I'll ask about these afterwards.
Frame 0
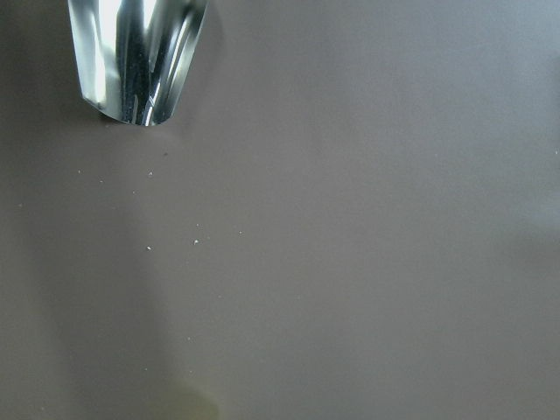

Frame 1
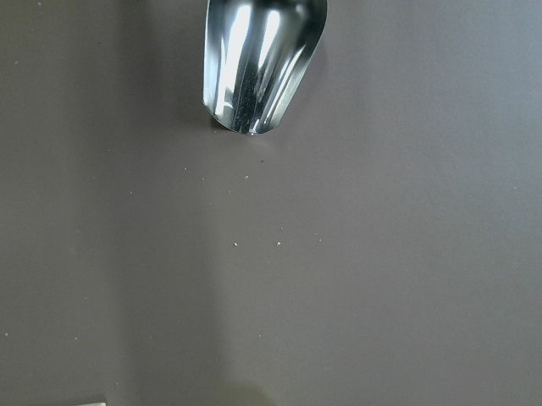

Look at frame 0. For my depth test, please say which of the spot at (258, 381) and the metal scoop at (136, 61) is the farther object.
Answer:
The spot at (258, 381) lies farther out.
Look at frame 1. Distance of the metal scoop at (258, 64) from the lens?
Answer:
Depth: 33.5cm.
